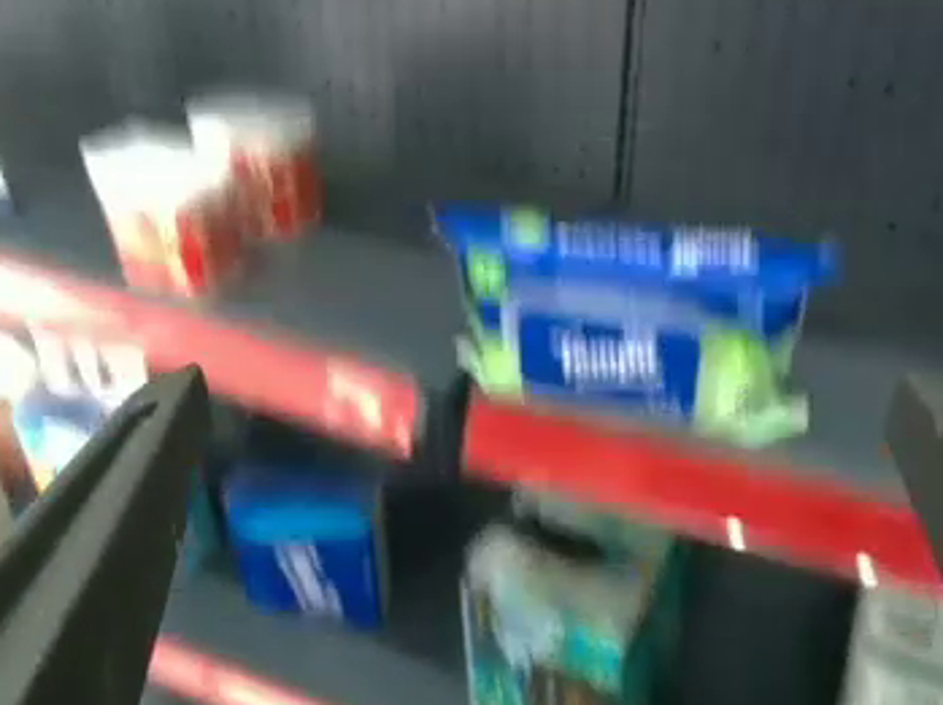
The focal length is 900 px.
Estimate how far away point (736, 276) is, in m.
0.422
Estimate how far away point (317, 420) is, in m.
0.538
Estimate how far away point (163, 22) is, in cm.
80.7
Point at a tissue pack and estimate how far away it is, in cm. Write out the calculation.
Position in the image: (630, 317)
Opposite edges: (467, 290), (792, 345)
Size in the image = sqrt((792 - 467)^2 + (345 - 290)^2) = 330 px
Real size: about 16.6 cm
Depth = focal length * real size / size in the image = 900 * 16.6 / 330 = 45.3 cm
